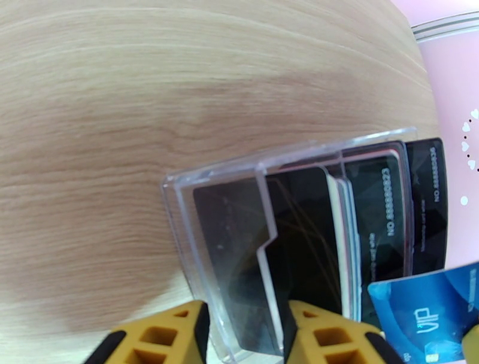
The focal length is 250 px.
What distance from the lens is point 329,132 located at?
0.160 metres

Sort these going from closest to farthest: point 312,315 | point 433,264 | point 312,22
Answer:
point 312,315 < point 433,264 < point 312,22

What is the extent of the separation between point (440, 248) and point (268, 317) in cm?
9.9

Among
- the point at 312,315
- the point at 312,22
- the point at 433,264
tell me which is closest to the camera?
the point at 312,315

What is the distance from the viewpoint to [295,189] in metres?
0.078

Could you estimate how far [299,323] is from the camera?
0.231ft

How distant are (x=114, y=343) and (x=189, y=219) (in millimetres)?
62

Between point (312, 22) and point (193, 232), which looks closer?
point (193, 232)

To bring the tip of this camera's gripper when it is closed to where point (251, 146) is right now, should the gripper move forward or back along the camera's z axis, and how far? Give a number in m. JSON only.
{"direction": "forward", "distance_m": 0.036}

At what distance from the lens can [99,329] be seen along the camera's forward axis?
83mm

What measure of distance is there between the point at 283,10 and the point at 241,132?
0.106m

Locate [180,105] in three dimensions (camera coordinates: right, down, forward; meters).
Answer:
(-0.027, -0.036, 0.106)

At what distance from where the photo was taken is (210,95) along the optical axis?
0.374 ft

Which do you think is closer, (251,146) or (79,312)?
(79,312)

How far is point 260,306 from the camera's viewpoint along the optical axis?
0.097 m

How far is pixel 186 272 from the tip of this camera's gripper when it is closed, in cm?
3.3

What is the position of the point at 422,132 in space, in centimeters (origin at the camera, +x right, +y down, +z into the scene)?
(27.1, -8.0, 29.2)

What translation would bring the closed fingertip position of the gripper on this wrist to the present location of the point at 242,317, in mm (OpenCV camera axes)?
(-2, 12, 15)

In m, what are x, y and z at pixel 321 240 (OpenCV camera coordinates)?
(0.026, 0.017, 0.077)

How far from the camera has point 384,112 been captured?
0.214m

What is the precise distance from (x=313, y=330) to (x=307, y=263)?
2.4cm

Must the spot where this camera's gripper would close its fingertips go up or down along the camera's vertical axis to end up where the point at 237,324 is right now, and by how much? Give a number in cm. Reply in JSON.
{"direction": "down", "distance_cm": 1.8}

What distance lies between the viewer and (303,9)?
0.156 meters

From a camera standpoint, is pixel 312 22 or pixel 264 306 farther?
pixel 312 22

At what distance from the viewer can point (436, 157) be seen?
93 mm

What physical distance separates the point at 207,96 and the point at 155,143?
0.113 ft

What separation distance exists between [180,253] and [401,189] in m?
0.095
